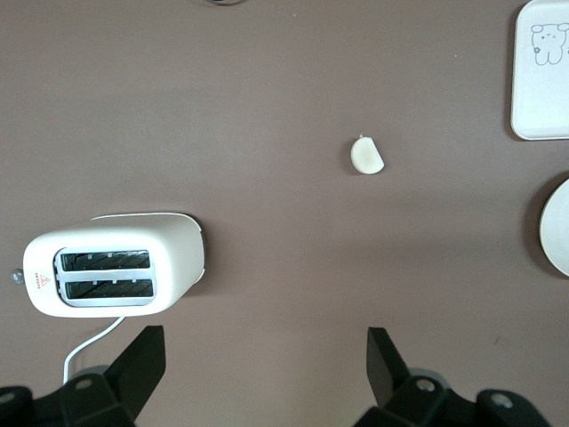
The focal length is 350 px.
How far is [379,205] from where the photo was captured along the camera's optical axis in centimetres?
60.8

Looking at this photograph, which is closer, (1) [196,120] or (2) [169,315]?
(1) [196,120]

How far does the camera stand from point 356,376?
25.74 inches

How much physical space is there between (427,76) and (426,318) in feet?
1.396

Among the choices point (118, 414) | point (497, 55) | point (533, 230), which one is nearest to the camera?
point (118, 414)

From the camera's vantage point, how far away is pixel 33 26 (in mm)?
587

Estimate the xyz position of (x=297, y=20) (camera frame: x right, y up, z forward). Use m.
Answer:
(0.017, 0.328, 0.569)

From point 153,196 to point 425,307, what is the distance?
21.08 inches

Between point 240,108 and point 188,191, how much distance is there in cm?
17.3

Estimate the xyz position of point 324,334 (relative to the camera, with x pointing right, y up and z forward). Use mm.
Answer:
(71, -220, 644)

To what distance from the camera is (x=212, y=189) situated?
2.017 ft

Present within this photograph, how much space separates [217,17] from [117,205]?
0.372 m

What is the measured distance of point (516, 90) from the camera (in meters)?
0.567

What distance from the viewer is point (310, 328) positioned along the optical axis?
0.644 m

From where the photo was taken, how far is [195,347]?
65.8 cm

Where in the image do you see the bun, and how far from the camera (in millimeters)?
(366, 157), 572 millimeters

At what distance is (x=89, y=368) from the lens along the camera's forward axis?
2.209 ft
